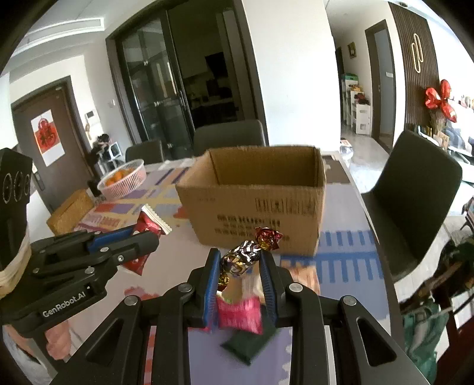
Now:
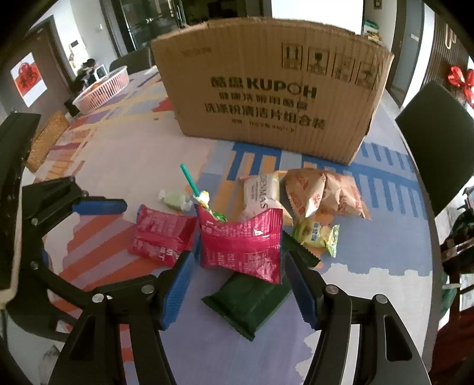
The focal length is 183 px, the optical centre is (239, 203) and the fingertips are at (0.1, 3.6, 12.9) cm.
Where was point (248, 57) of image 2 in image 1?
[237, 205]
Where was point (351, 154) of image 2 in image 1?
[312, 250]
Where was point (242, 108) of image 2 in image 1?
[238, 232]
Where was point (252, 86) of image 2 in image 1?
[242, 221]
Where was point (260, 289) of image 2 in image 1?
[252, 338]
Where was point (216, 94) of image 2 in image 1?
[221, 224]
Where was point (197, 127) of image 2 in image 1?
[210, 240]
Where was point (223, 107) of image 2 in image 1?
[226, 231]
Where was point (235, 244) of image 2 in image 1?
[236, 314]
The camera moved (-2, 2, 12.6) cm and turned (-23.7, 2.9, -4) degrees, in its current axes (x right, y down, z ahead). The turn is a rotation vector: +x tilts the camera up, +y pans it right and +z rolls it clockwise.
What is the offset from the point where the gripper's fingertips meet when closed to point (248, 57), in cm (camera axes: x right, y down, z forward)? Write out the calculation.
In image 1: (237, 205)
Lens distortion: too large to triangulate
Depth ≈ 11.9 cm
Right of the camera ≈ 0.8 cm
Down from the camera ≈ -12.5 cm
From the fingertips = (right, down, depth) - fingertips = (0.8, -12.5, 11.9) - (0.1, 3.6, 12.9) = (0.7, -16.1, -1.0) cm
If I closed now, would that point be between the fingertips? no
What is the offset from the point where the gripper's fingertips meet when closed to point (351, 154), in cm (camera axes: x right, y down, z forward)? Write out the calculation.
In image 1: (312, 250)
Lens distortion: too large to triangulate
Depth ≈ 17.4 cm
Right of the camera ≈ 12.7 cm
Down from the camera ≈ -5.6 cm
From the fingertips = (right, down, depth) - fingertips = (12.7, -5.6, 17.4) - (0.1, 3.6, 12.9) = (12.6, -9.2, 4.5) cm
If I closed now, would that point be between the fingertips? no
